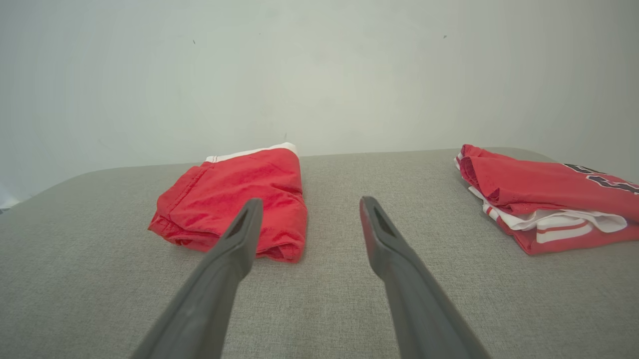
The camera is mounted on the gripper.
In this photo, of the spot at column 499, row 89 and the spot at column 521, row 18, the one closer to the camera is the spot at column 521, row 18.
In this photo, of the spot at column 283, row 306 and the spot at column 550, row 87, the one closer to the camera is the spot at column 283, row 306.
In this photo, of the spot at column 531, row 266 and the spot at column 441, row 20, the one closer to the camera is the spot at column 531, row 266.
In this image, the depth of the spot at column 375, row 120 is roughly 22.9 inches.
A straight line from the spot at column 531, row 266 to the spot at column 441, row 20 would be 18.1 inches long.
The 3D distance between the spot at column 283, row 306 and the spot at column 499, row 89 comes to 23.1 inches.
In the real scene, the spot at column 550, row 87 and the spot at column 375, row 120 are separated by 14.0 inches, point to point.
